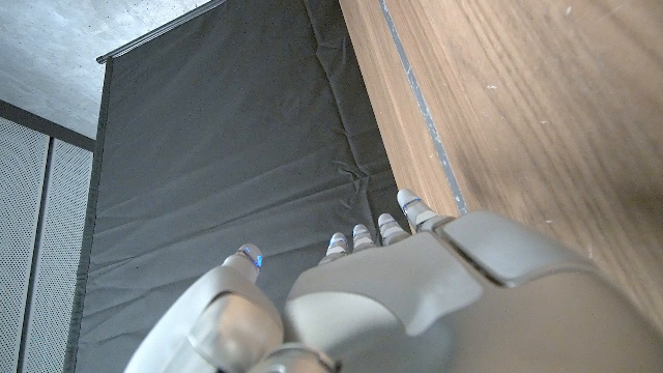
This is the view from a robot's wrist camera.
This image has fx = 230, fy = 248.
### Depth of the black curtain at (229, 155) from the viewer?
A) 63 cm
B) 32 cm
A)

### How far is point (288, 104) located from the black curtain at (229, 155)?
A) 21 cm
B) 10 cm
A)

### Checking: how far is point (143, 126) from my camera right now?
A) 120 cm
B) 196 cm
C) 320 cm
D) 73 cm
D)

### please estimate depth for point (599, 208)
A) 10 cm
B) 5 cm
A)

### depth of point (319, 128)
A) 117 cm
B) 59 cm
B)

